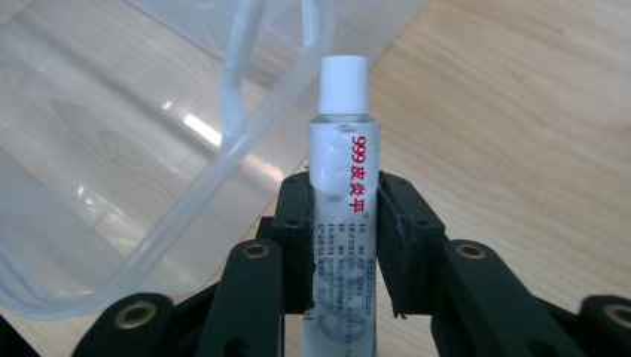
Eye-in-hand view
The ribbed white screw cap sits 0.09 m from the camera.
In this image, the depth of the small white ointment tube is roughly 0.09 m.
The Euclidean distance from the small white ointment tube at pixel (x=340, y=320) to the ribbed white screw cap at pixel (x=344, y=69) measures 0.07 m.
